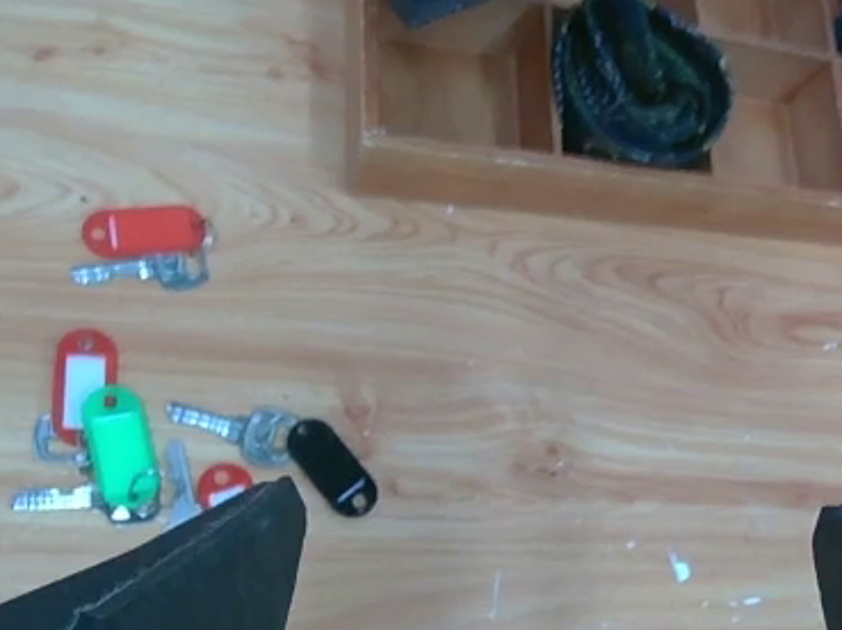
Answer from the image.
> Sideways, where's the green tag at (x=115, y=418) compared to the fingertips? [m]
left 0.179 meters
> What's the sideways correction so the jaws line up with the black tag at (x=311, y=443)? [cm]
left 10.8 centimeters
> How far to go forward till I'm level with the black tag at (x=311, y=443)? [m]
0.148 meters
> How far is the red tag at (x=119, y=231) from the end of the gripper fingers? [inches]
12.0 inches
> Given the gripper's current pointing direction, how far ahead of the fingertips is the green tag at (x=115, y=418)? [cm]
13.8 centimeters
